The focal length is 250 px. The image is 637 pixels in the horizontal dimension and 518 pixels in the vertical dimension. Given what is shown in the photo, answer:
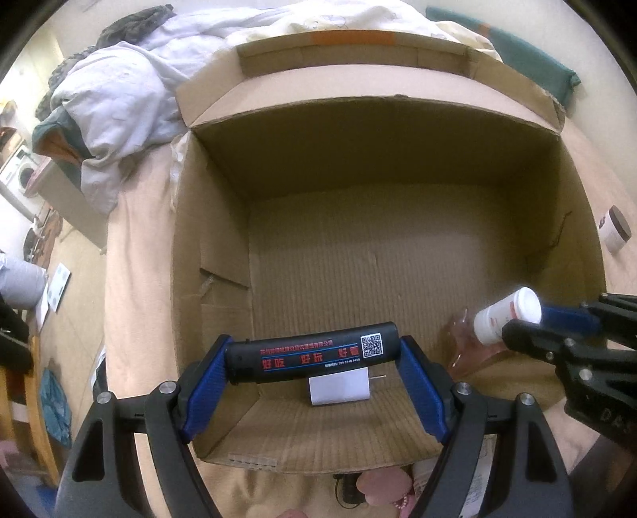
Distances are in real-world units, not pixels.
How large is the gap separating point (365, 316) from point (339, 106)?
148mm

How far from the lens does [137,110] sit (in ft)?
0.81

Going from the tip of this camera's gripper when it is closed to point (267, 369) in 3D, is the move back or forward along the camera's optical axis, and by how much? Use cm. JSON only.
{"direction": "back", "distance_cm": 3.4}

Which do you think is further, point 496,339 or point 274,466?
point 496,339

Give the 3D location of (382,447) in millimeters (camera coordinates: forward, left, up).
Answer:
(93, -32, -85)

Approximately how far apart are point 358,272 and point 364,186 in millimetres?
77

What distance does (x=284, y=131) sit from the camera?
0.420 feet

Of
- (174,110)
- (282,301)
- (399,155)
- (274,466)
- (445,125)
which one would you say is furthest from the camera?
(174,110)

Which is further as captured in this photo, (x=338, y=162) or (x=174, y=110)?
(x=174, y=110)

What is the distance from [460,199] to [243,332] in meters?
0.22

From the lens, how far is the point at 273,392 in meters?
0.18

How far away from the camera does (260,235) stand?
207 millimetres

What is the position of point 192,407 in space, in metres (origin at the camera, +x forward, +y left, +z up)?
(0.064, 0.040, -0.045)

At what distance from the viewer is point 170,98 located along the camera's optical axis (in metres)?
0.33

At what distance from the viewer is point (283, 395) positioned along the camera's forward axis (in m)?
0.17

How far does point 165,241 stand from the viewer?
0.25 meters

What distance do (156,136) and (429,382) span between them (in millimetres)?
515

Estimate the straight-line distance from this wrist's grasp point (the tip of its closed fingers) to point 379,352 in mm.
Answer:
39

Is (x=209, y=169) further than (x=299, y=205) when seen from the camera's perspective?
No

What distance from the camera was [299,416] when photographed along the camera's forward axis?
0.460 ft

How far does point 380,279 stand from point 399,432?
0.388ft

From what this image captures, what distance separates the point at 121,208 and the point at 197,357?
0.34m

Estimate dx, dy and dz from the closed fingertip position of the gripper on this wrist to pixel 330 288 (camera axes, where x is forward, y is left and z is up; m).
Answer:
(0.063, -0.012, 0.021)

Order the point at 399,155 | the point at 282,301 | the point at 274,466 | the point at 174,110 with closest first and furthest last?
the point at 274,466 < the point at 399,155 < the point at 282,301 < the point at 174,110

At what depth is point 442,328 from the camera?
0.18m

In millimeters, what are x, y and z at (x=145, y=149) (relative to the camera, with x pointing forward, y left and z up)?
(331, 314, 224)

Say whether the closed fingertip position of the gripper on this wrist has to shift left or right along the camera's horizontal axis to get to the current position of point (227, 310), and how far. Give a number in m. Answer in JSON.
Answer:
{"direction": "left", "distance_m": 0.057}
